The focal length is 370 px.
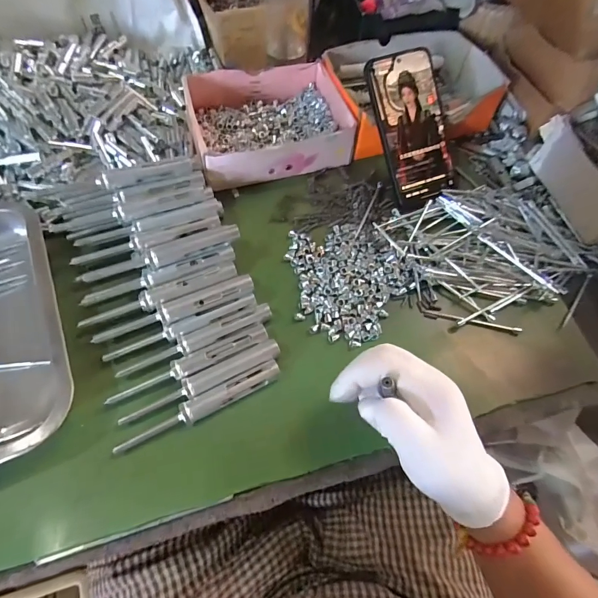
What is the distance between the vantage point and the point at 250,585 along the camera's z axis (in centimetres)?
38.6

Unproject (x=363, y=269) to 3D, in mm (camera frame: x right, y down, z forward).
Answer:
(67, -31, 385)

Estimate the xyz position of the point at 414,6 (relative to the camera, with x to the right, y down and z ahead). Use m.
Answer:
(0.143, -0.360, 0.457)

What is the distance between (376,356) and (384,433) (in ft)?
0.17

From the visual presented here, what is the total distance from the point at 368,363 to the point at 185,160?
275 mm

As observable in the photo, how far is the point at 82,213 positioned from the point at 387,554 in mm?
485

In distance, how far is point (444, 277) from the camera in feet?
1.24

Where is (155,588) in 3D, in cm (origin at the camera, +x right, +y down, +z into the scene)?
(-14.4, 29.0, 37.2)

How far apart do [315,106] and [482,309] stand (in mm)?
316

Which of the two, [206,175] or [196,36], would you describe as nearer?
[206,175]

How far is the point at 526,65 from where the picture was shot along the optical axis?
0.45 meters

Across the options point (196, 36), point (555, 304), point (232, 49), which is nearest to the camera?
point (555, 304)

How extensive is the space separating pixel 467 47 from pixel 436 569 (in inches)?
24.06

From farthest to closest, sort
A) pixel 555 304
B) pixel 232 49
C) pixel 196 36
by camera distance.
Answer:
pixel 196 36 → pixel 232 49 → pixel 555 304

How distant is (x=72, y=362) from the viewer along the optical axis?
33.6 centimetres

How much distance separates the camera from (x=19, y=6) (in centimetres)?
46.7

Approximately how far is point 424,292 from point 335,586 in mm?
305

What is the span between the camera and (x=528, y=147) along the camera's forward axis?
0.47 meters

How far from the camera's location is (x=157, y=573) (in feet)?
1.24

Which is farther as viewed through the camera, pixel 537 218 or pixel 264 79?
pixel 264 79

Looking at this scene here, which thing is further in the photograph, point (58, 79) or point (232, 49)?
point (232, 49)

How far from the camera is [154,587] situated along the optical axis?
0.37 m

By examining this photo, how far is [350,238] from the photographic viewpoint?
0.40 metres
